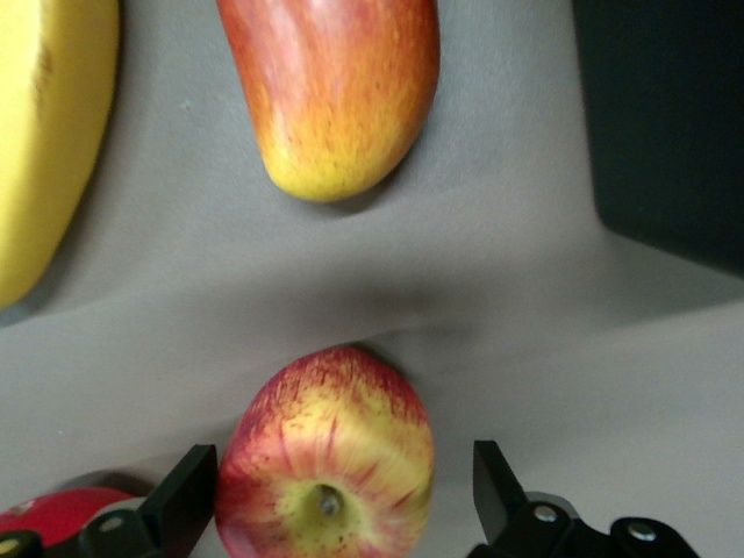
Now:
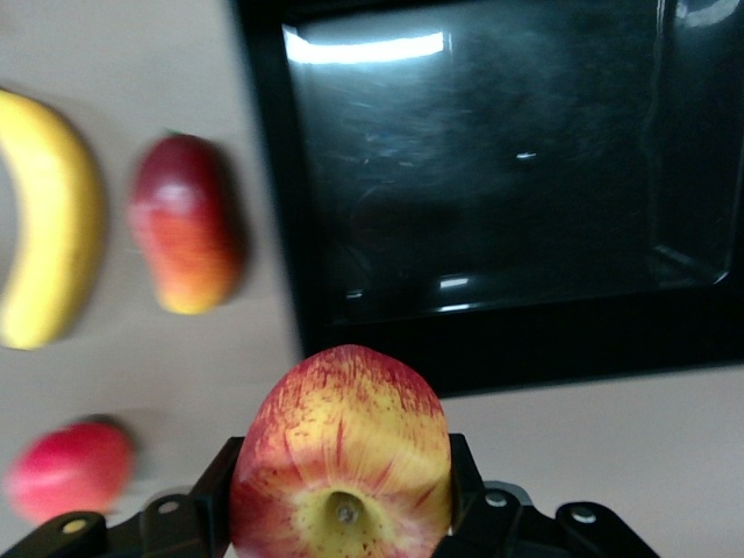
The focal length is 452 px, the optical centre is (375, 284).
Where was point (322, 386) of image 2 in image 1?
moved
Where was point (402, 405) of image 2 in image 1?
moved
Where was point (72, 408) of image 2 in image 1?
[46, 465]
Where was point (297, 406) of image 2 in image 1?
moved
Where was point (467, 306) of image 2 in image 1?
out of view
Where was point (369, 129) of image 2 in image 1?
out of view
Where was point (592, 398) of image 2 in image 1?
out of view
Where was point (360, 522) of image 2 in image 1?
moved
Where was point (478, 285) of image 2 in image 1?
out of view
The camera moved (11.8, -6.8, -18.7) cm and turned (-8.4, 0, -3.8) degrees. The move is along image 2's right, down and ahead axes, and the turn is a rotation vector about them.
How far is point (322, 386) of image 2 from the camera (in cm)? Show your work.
In image 1: it moved, so can't triangulate
Estimated depth: about 14.0 cm
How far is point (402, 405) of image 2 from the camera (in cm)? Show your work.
In image 1: it moved, so can't triangulate
Estimated depth: about 14.1 cm
